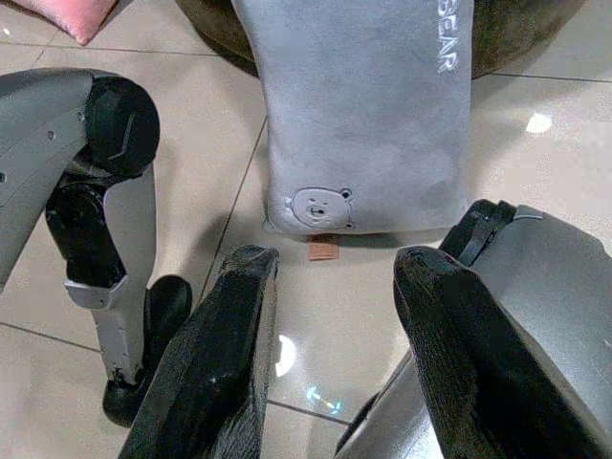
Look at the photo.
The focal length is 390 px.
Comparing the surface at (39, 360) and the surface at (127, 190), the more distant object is the surface at (39, 360).
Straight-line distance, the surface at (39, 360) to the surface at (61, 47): 27.1 in.
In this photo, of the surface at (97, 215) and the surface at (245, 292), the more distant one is the surface at (97, 215).
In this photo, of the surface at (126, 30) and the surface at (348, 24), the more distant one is the surface at (126, 30).
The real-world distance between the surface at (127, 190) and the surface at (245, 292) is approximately 13.3 in.
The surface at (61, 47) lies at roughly 33.9 in from the camera.
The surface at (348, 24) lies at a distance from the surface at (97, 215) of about 10.9 in.
